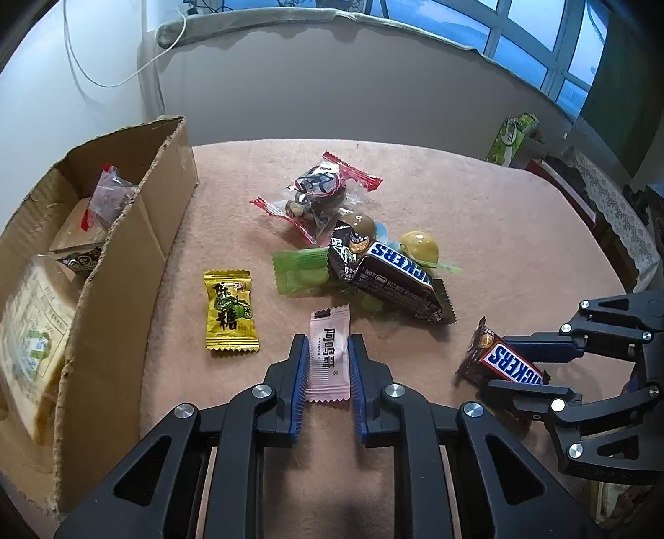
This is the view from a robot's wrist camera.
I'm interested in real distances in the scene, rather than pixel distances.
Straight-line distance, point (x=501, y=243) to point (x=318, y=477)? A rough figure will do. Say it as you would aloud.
Twenty-four centimetres
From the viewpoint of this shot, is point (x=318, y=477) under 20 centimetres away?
Yes
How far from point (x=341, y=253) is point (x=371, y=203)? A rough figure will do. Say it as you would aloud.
Ten centimetres
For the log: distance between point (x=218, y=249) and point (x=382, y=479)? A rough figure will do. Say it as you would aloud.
Seventeen centimetres
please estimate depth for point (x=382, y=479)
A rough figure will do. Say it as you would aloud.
Nine centimetres
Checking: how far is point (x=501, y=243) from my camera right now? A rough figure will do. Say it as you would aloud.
Twenty-one centimetres
